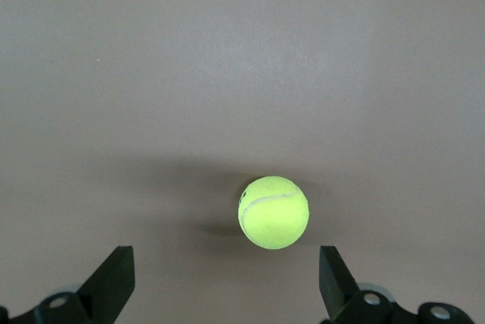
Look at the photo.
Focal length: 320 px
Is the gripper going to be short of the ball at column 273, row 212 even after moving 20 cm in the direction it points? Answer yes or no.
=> No.
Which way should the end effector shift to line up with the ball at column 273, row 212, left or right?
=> Right.
